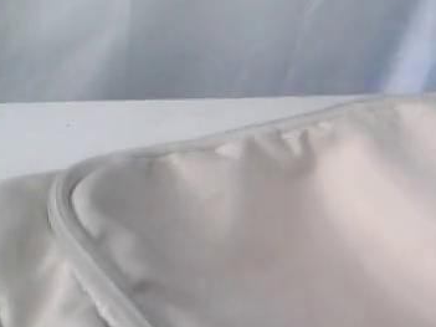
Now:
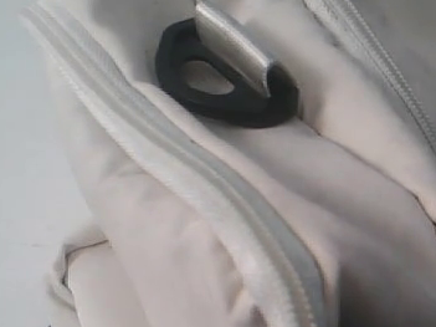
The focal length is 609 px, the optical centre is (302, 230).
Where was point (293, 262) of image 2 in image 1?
out of view
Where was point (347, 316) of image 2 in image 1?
out of view
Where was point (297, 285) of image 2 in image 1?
out of view
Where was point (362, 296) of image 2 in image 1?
out of view
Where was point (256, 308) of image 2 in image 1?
out of view
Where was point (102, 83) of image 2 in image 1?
out of view
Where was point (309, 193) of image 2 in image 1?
out of view
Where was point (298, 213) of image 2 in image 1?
out of view
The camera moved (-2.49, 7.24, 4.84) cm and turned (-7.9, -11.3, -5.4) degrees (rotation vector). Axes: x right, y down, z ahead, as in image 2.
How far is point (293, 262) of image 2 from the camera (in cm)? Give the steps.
Match in image 1: out of view, so can't triangulate
Depth by eye ≈ 11.0 cm
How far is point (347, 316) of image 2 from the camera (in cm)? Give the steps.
Match in image 1: out of view, so can't triangulate
Depth by eye ≈ 12.1 cm
